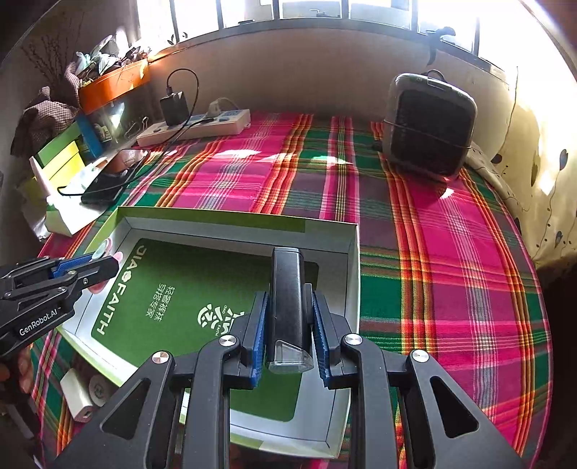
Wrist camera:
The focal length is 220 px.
Q1. How do the spot at <325, 302> and the spot at <174, 310> compare, which is closer to the camera?
A1. The spot at <325, 302>.

Q2. depth from camera for the spot at <459, 167>
A2. 20.9 cm.

Q3. Let me know the depth of the spot at <364, 370>.
A3. 6.0 cm.

Q4. Which of these two is further from the camera: the spot at <122, 290>, the spot at <291, 271>?
A4. The spot at <122, 290>.

Q5. Check whether the distance from the camera to the spot at <304, 350> is below 5 cm.
A5. No.

